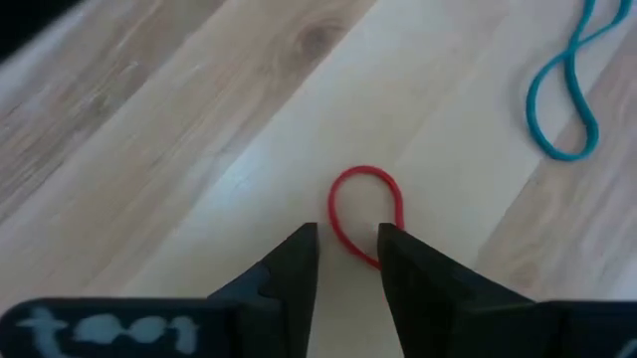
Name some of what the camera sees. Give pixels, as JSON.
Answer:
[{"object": "red band", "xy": [365, 211]}]

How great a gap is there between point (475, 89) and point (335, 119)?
5.4cm

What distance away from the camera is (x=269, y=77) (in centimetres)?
11.5

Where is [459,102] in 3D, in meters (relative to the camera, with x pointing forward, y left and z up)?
(0.119, -0.051, 0.029)

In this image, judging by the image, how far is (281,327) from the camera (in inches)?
2.00

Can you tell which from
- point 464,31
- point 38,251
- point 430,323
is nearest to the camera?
point 430,323

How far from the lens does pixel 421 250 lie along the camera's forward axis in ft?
0.276

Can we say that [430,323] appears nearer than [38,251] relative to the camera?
Yes

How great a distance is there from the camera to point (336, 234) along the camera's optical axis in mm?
109

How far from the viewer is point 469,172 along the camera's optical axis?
0.380ft

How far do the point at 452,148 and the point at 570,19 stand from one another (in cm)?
7.5

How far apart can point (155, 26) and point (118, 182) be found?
57 mm

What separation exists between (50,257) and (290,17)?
4.54 inches

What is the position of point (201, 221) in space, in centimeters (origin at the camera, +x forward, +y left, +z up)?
(10.7, 4.0, -1.3)

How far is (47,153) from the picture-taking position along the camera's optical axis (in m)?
0.107

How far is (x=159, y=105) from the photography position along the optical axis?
4.39 inches

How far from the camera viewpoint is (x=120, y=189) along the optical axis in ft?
0.351

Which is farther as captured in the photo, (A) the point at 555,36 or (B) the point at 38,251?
(A) the point at 555,36
